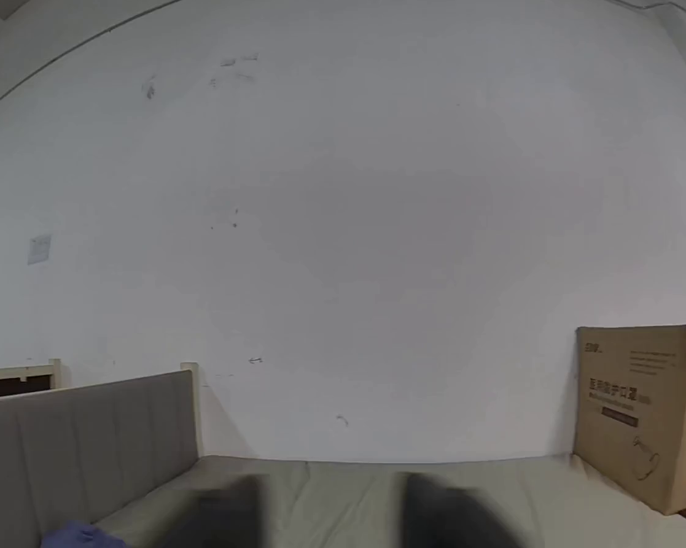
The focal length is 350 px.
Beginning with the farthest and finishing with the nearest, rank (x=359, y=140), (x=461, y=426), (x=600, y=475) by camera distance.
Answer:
(x=359, y=140) > (x=461, y=426) > (x=600, y=475)

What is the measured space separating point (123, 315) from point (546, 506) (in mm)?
1739

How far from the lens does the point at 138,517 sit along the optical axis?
2.122 ft

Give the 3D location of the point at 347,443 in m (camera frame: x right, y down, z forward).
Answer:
(0.019, 0.621, 1.176)

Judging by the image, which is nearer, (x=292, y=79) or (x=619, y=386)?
(x=619, y=386)

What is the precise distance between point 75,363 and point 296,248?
1.240 metres

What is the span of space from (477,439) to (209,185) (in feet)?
4.895

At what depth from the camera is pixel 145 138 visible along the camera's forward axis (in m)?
1.507

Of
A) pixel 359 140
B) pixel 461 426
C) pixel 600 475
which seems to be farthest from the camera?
pixel 359 140

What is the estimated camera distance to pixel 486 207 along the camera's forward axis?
50.58 inches

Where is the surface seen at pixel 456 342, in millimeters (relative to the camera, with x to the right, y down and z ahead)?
(414, 237, 1206)

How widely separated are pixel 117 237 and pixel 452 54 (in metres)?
1.789

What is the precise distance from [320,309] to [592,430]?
3.650 ft

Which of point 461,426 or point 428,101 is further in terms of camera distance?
point 428,101

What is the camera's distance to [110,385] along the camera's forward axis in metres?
0.776

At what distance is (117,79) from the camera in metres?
1.622

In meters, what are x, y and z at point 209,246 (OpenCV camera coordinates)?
(-0.541, -0.125, 1.365)

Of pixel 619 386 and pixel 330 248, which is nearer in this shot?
pixel 619 386

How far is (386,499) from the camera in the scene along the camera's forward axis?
831 millimetres

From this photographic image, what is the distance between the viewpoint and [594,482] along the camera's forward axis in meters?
0.772

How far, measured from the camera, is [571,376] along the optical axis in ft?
3.712

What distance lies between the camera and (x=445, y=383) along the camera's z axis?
118.3 centimetres

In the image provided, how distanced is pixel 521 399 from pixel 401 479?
0.548 meters
